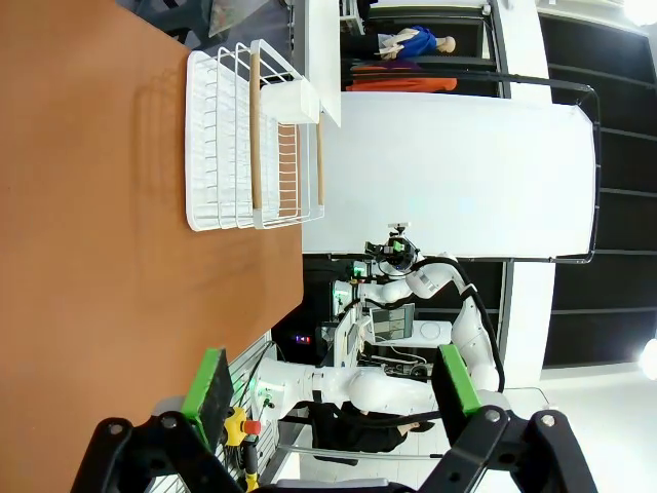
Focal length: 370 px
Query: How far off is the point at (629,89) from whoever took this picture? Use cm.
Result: 299
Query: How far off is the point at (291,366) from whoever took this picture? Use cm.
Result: 110
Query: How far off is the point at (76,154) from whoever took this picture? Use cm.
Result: 34
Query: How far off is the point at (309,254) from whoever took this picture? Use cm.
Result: 199
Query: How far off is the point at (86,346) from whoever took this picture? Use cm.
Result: 36
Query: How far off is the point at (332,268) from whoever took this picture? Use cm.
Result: 216
